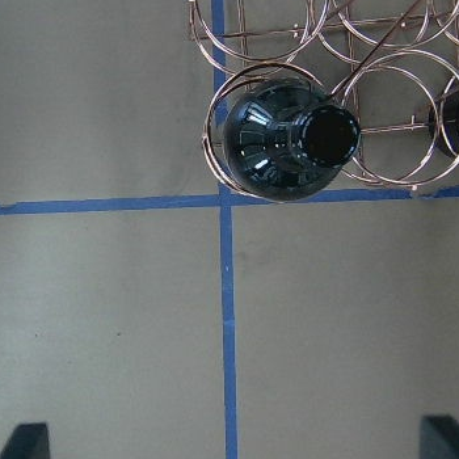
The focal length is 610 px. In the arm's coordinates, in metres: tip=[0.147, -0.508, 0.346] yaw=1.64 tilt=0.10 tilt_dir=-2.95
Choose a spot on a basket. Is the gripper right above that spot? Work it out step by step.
Basket: pixel (379, 20)
Going straight down, the gripper lands at: (207, 282)
Gap right in the image ≈ 0.143 m
Gap up in the image ≈ 0.214 m
Image right, in the arm's axes = (cos(yaw), sin(yaw)) = (cos(1.64), sin(1.64)) = (-0.069, 0.998)
Image up, in the arm's axes = (-sin(yaw), cos(yaw)) = (-0.998, -0.069)
Move = gap right × image right + gap up × image up = 0.143 × (-0.069, 0.998) + 0.214 × (-0.998, -0.069) = (-0.223, 0.128) m
Target = tip + move = (0.147, -0.508) + (-0.223, 0.128) = (-0.076, -0.380) m
Distance to move = √((-0.223)² + 0.128²) = 0.257 m
Lined up (within 0.02 m)? 0.257 ≥ 0.02, so no
